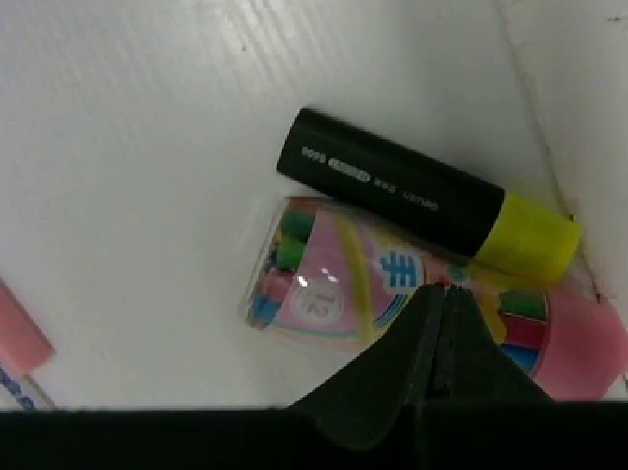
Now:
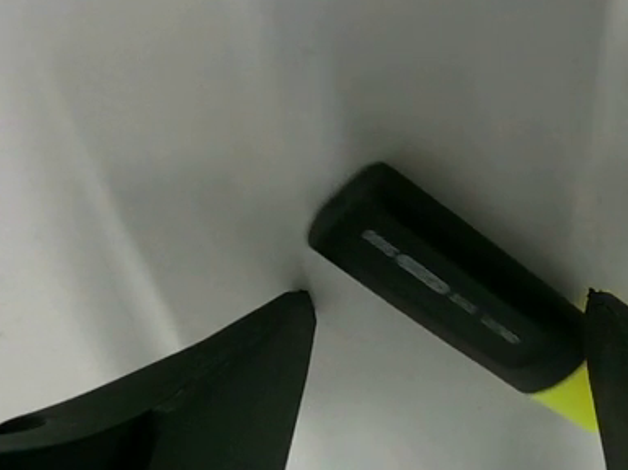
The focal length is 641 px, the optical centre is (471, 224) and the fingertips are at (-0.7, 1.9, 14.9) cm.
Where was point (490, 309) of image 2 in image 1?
[409, 186]
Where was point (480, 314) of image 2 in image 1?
[400, 191]
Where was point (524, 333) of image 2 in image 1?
[440, 199]
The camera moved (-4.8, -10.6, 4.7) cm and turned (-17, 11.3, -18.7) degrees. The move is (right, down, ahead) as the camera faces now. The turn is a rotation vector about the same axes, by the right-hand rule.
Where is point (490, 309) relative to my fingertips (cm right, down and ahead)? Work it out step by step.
Match in image 1: (409, 186)
Lens distortion: small
With the camera's turn undone = (409, 186) rotated by (17, -11.3, 18.7) degrees = (320, -60)
Disparity in y = -60 - 309 = -369 px
Pixels from centre = -60 - 224 = -284 px
Depth = (focal length · move down - pixels from centre · move ahead) / disparity = (641 · (-10.6) - (-284) · 4.7) / (-369) = (-6794.6 - (-1334.8)) / (-369) = -5459.8 / (-369) = 14.8 cm
Right of the camera = (x - centre x) · depth / focal length = (490 - 471) · 14.8 / 641 = 0.4 cm
Down from the camera = (y - centre y) · depth / focal length = (309 - 224) · 14.8 / 641 = 2.0 cm
From the fingertips = (right, down, depth) - fingertips = (0.4, 2.0, 14.8) - (-0.7, 1.9, 14.9) = (1.1, 0.1, -0.1) cm
Would the fingertips close on that exact spot? yes
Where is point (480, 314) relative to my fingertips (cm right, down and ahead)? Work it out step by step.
Match in image 1: (400, 191)
Lens distortion: small
With the camera's turn undone = (400, 191) rotated by (17, -11.3, 18.7) degrees = (309, -58)
Disparity in y = -58 - 314 = -372 px
Pixels from centre = -58 - 224 = -282 px
Depth = (focal length · move down - pixels from centre · move ahead) / disparity = (641 · (-10.6) - (-282) · 4.7) / (-372) = (-6794.6 - (-1325.4)) / (-372) = -5469.2 / (-372) = 14.7 cm
Right of the camera = (x - centre x) · depth / focal length = (480 - 471) · 14.7 / 641 = 0.2 cm
Down from the camera = (y - centre y) · depth / focal length = (314 - 224) · 14.7 / 641 = 2.1 cm
From the fingertips = (right, down, depth) - fingertips = (0.2, 2.1, 14.7) - (-0.7, 1.9, 14.9) = (0.9, 0.2, -0.2) cm
Would the fingertips close on that exact spot? yes
